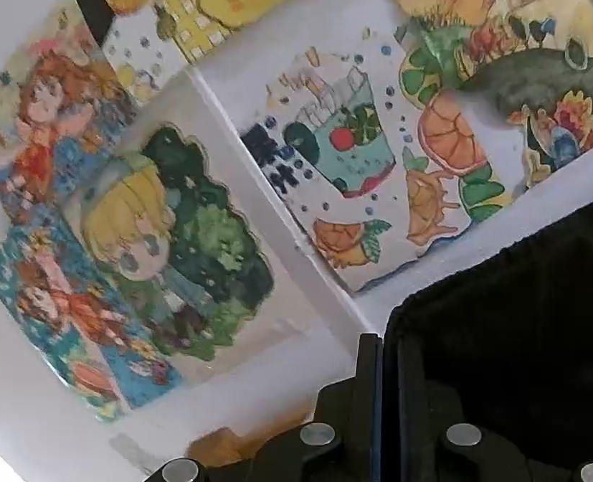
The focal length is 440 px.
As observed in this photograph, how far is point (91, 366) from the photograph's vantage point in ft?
2.163

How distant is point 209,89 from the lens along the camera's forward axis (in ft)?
1.721

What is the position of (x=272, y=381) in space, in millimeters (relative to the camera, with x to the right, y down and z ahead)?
(-41, 209, 640)

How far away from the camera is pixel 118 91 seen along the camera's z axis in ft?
1.702

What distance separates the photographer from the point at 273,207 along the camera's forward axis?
56.3cm

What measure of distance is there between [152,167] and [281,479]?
1.778ft

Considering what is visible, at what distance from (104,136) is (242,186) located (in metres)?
0.205

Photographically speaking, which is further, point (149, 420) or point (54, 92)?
point (149, 420)

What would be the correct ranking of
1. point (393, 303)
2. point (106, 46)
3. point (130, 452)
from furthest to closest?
1. point (130, 452)
2. point (393, 303)
3. point (106, 46)

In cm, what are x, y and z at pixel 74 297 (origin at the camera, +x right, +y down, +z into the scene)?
(-35.0, 8.7, 62.2)

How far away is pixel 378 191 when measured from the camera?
0.549 metres

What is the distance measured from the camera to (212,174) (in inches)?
21.93

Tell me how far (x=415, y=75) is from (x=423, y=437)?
512 mm

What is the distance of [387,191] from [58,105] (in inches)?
18.68

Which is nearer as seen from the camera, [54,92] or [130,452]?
[54,92]

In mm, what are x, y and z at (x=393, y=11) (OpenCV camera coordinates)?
(110, -287, 486)

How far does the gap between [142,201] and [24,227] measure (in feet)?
0.723

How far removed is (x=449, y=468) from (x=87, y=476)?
3.107 feet

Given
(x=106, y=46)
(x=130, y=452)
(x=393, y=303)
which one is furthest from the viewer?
(x=130, y=452)

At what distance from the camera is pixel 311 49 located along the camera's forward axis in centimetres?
50.7

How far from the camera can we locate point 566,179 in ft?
1.759

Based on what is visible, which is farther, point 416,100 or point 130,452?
point 130,452

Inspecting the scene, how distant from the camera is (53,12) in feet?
1.634
